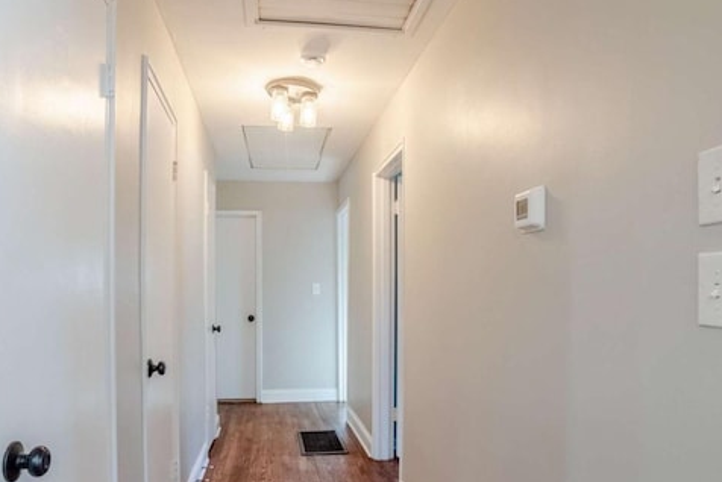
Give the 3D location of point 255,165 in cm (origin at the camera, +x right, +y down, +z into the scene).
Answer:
(-98, -69, 463)

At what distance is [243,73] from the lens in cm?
264

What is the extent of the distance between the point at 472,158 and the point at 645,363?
1055 mm

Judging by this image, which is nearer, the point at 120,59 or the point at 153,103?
the point at 120,59

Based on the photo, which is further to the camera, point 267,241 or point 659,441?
point 267,241

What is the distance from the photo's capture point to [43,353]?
95 cm

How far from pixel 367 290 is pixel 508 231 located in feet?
7.28

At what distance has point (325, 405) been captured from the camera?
16.3ft

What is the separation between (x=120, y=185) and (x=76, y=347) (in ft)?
1.91

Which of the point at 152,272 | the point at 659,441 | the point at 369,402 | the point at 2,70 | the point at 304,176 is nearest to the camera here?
the point at 2,70

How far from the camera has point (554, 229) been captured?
135 centimetres

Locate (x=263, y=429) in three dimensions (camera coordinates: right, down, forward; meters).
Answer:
(-0.82, 1.58, 4.09)

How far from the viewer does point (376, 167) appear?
3493 mm

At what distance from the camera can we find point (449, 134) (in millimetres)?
2135

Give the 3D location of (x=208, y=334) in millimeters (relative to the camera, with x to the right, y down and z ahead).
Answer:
(-1102, 675, 3546)

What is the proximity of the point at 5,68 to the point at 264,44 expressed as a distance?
165cm

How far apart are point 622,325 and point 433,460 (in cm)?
144

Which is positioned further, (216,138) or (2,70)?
(216,138)

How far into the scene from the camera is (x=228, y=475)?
3.06m

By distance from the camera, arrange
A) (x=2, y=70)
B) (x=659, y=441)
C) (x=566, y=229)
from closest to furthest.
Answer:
(x=2, y=70), (x=659, y=441), (x=566, y=229)

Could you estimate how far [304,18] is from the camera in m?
2.14

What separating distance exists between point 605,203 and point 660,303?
10.5 inches

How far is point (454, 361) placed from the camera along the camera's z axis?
79.4 inches
